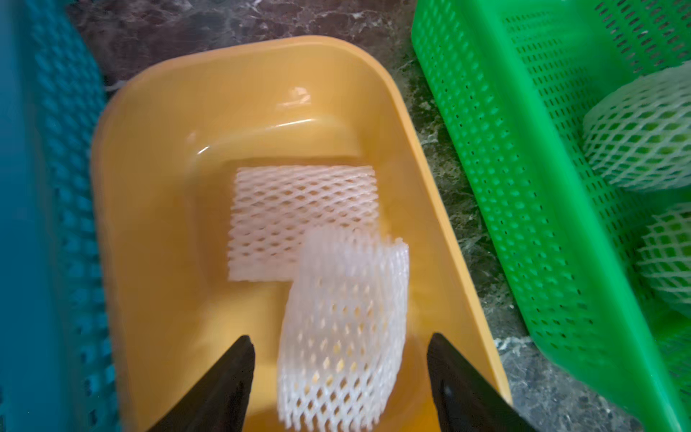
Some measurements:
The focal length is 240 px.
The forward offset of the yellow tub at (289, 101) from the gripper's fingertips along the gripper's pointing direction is 13 centimetres.
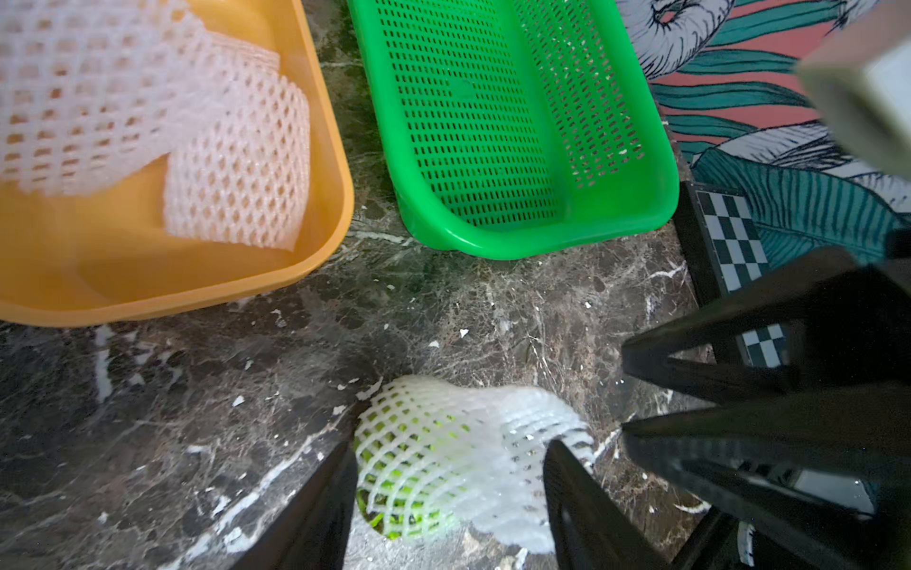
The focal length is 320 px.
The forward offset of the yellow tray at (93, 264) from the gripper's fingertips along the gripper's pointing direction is 10 centimetres.
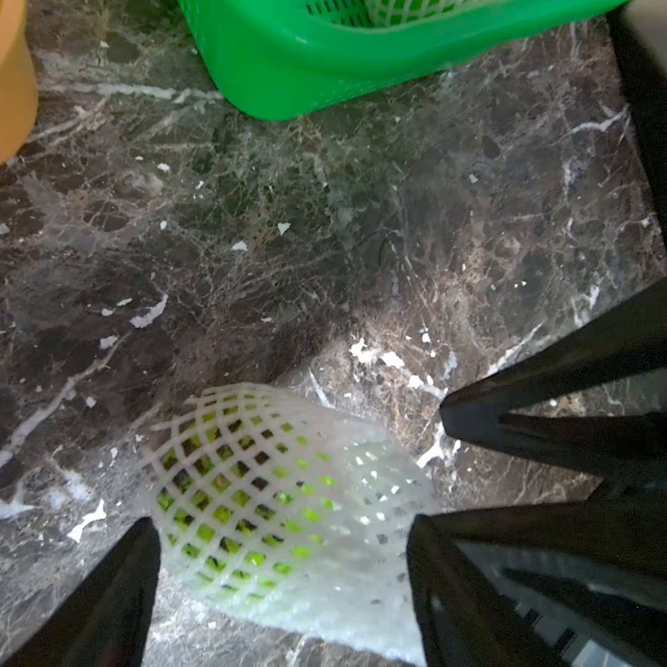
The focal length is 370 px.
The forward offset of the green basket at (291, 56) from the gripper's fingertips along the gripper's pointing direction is 8 centimetres.
